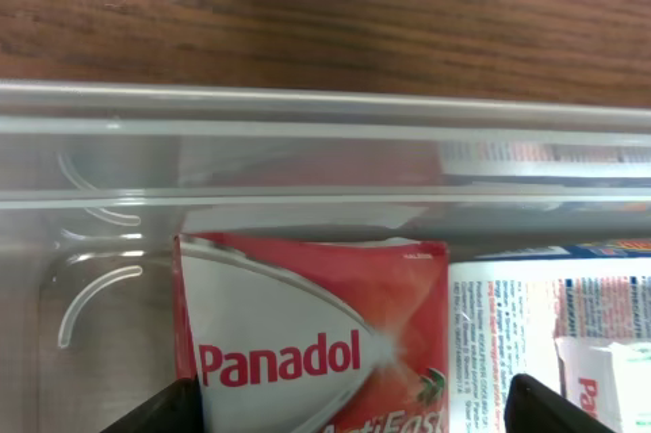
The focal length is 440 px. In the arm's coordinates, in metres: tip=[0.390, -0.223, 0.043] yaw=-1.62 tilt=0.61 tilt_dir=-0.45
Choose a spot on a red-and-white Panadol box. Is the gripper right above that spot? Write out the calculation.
Red-and-white Panadol box: at (313, 318)
Where the gripper would land: (336, 395)
Error right in the picture: about -0.006 m
Error up in the picture: about 0.018 m
Picture right, in the arm's axes = (cos(yaw), sin(yaw)) = (cos(-1.62), sin(-1.62)) = (-0.049, -0.999)
Picture up, in the arm's axes = (-sin(yaw), cos(yaw)) = (0.999, -0.049)
Move = error right * picture right + error up * picture up = -0.006 * (-0.049, -0.999) + 0.018 * (0.999, -0.049) = (0.018, 0.005) m
Target = tip + move = (0.390, -0.223) + (0.018, 0.005) = (0.408, -0.218) m
Distance to move = sqrt(0.018^2 + 0.005^2) = 0.019 m
Lined up (within 0.02 m)? 0.019 < 0.02, so yes
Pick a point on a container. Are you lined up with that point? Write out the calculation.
Container: at (66, 171)
Where the gripper would land: (336, 395)
Error right in the picture: about -0.072 m
Error up in the picture: about 0.059 m
Picture right, in the arm's axes = (cos(yaw), sin(yaw)) = (cos(-1.62), sin(-1.62)) = (-0.049, -0.999)
Picture up, in the arm's axes = (-sin(yaw), cos(yaw)) = (0.999, -0.049)
Move = error right * picture right + error up * picture up = -0.072 * (-0.049, -0.999) + 0.059 * (0.999, -0.049) = (0.062, 0.069) m
Target = tip + move = (0.390, -0.223) + (0.062, 0.069) = (0.452, -0.154) m
Distance to move = sqrt(0.062^2 + 0.069^2) = 0.093 m
Lined up (within 0.02 m)? 0.093 >= 0.02, so no
